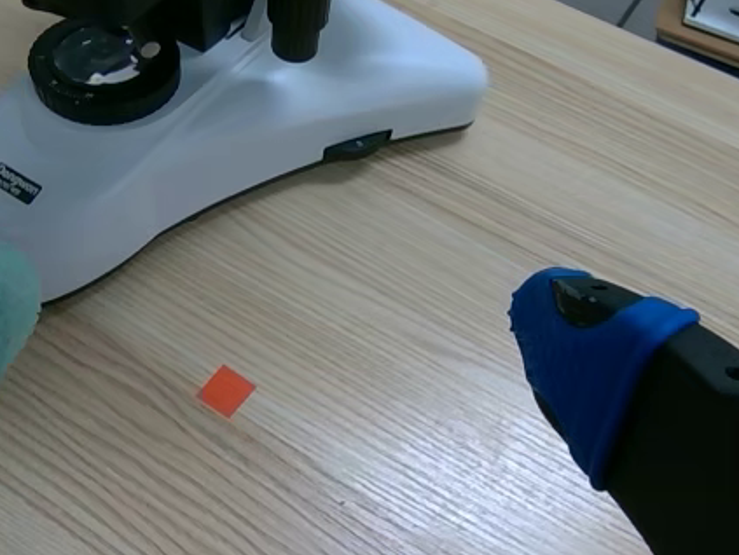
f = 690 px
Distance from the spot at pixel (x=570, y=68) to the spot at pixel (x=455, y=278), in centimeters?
21.6 cm.
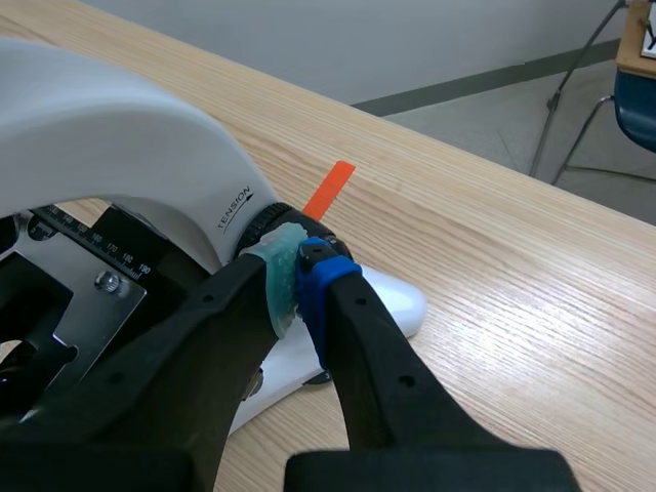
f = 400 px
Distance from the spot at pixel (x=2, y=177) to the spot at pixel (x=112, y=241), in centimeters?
7.7 cm.
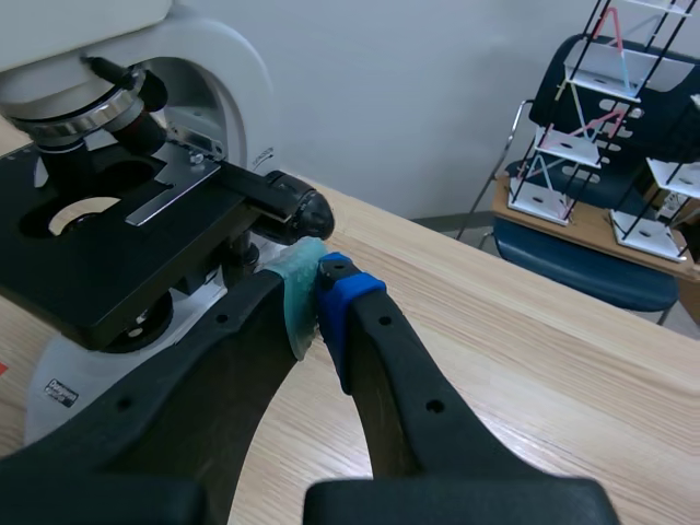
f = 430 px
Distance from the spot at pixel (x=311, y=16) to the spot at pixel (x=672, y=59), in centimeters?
94.3 cm.
